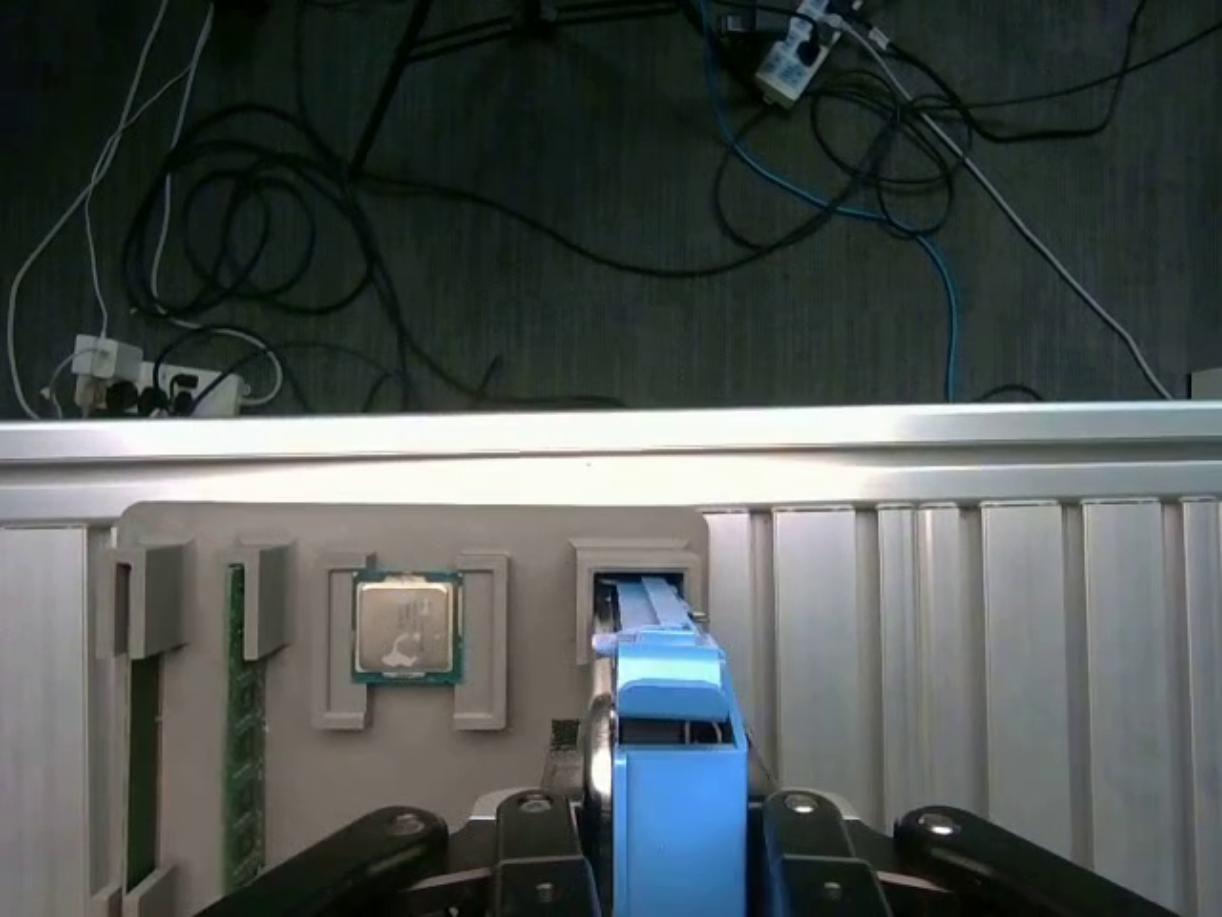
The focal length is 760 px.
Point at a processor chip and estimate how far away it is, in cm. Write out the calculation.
Pixel: (405, 612)
Endpoints: (406, 574), (406, 681)
Apparent size = 681 - 574 = 107 px
Physical size ≈ 3.6 cm
Distance = focal length × physical size / apparent size = 760 × 3.6 / 107 = 25.6 cm
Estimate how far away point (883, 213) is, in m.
1.08
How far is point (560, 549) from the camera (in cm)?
26.5
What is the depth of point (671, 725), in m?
0.13
